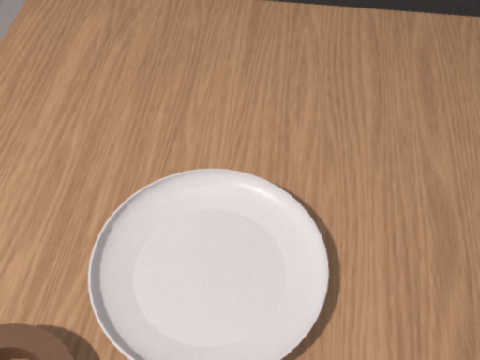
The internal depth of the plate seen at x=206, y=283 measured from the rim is 1.8 centimeters.
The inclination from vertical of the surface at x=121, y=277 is 76°.
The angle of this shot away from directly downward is 38°.
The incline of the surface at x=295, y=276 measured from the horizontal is 14°.
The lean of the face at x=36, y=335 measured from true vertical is 90°.
